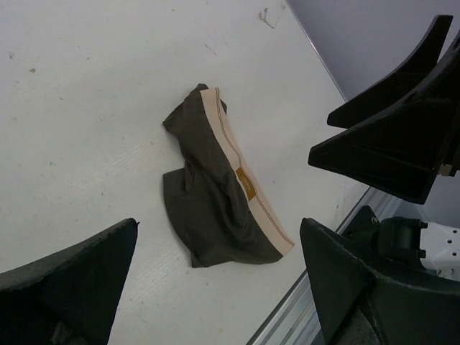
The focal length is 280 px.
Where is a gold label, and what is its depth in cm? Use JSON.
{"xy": [243, 177], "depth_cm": 47.1}
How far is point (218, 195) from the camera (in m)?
0.424
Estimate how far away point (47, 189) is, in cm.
34.0
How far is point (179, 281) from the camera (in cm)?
39.7
